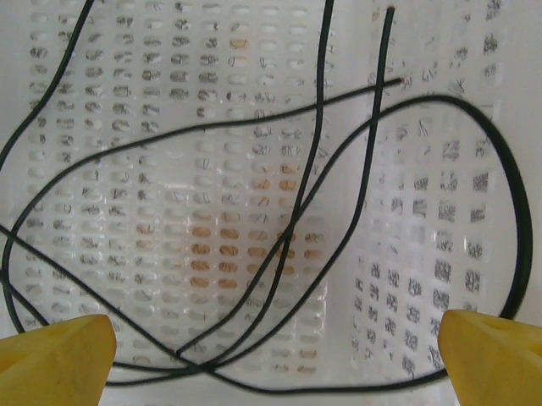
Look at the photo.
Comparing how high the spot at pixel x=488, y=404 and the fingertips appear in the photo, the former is lower.
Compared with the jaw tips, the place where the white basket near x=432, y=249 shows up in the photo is higher.
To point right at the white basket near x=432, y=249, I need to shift 5.9 centimetres right and 0.3 centimetres up.
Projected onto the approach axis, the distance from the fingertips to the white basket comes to 3.5 centimetres.
